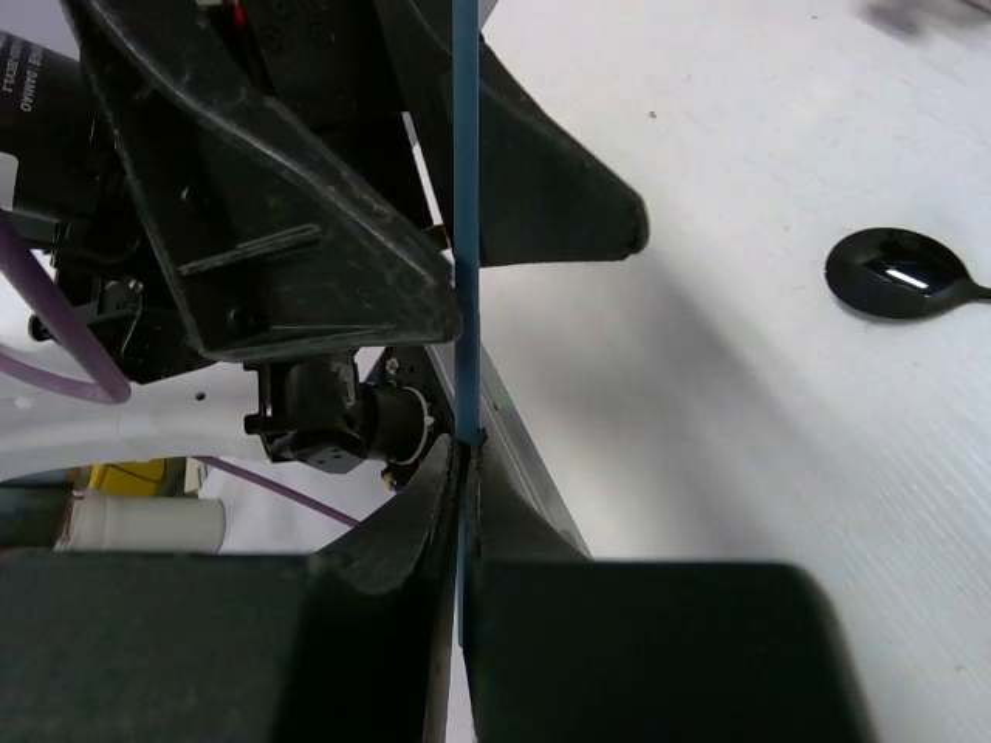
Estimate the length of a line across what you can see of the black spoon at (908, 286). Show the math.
Physical span ≈ 3.7 cm
Edges: (908, 231), (908, 318)
Span in the image = 318 − 231 = 87 px
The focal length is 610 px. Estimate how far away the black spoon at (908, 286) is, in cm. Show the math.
Distance from the camera = focal length × physical span ÷ span in the image = 610 × 3.7 ÷ 87 = 25.9 cm
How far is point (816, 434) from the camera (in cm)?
28.9
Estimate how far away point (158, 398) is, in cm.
39.0
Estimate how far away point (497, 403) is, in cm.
47.6
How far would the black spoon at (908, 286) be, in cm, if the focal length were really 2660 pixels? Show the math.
Distance from the camera = focal length × physical span ÷ span in the image = 2660 × 3.7 ÷ 87 = 113.1 cm
